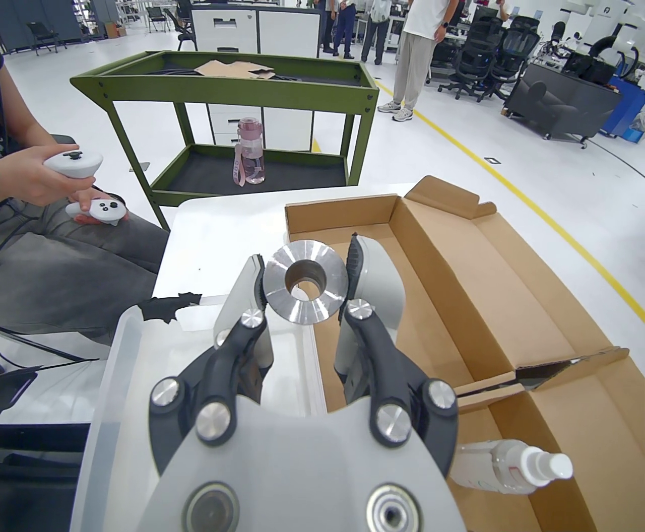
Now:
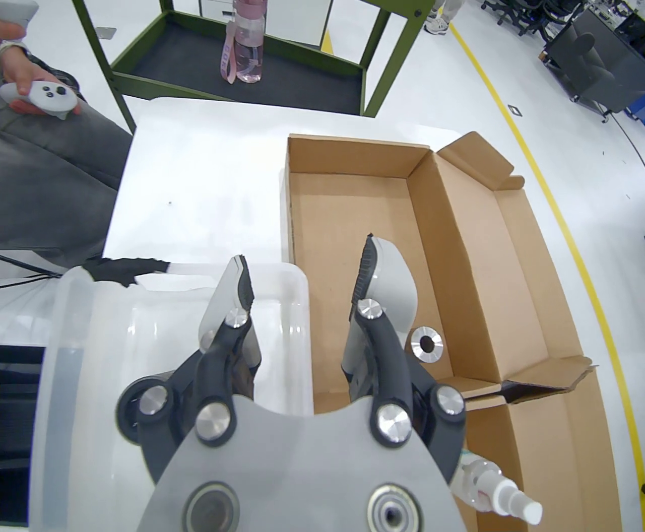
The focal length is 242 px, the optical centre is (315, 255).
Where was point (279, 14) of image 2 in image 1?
[275, 134]
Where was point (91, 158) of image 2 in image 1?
[136, 252]
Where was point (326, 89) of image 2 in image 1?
[317, 177]
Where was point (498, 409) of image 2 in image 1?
[518, 397]
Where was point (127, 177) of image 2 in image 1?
[166, 256]
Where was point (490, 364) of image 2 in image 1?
[499, 357]
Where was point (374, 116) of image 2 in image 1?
[356, 184]
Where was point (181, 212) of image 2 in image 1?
[208, 275]
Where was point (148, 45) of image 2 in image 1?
[178, 169]
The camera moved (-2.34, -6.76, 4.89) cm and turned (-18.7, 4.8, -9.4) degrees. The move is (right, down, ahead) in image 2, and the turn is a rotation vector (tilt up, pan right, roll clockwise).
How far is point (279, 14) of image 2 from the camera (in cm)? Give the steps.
Same point in image 1: (275, 134)
Lens distortion: too large to triangulate
Estimated depth ~ 135.6 cm
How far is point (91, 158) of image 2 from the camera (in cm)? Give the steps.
Same point in image 1: (136, 252)
Lens distortion: too large to triangulate
Estimated depth ~ 41.9 cm
